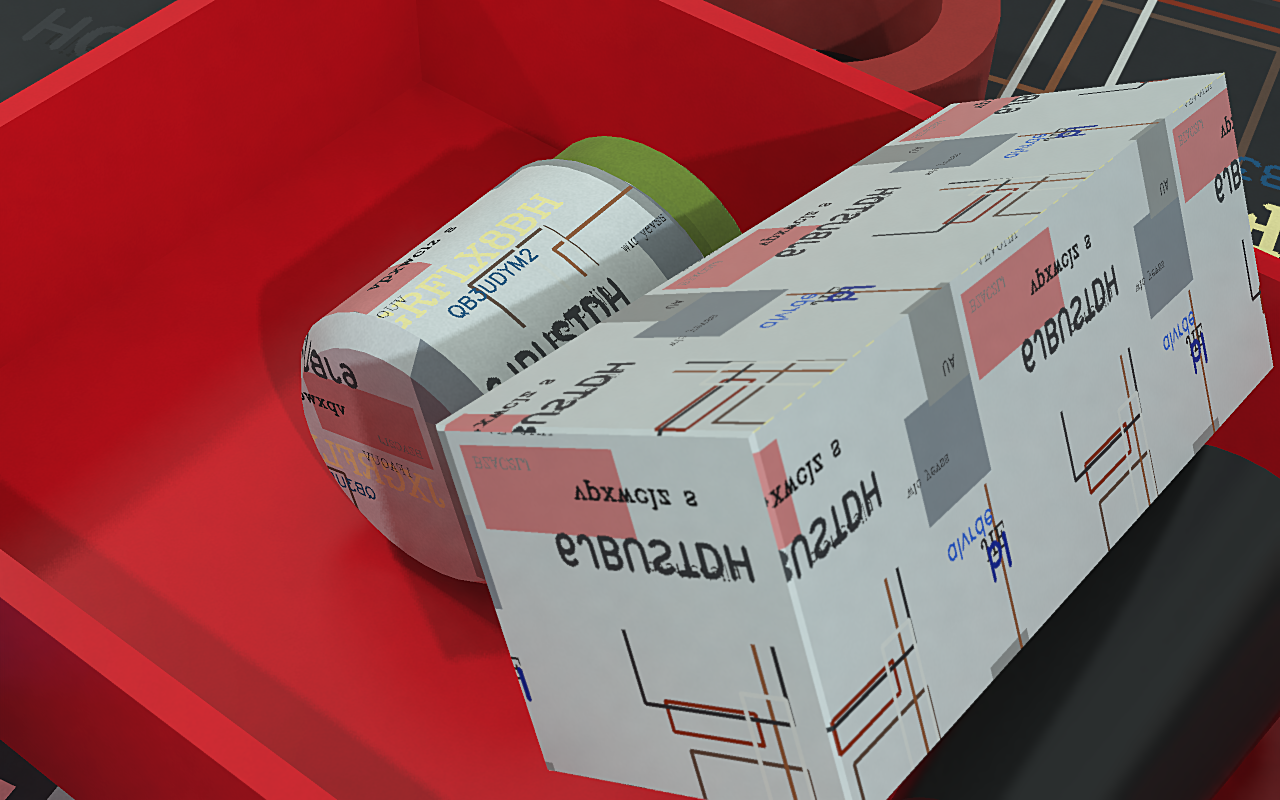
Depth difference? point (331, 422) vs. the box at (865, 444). 13.9 centimeters.
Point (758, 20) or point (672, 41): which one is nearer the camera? Point (672, 41).
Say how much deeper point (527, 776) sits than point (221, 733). 7.9 centimeters.
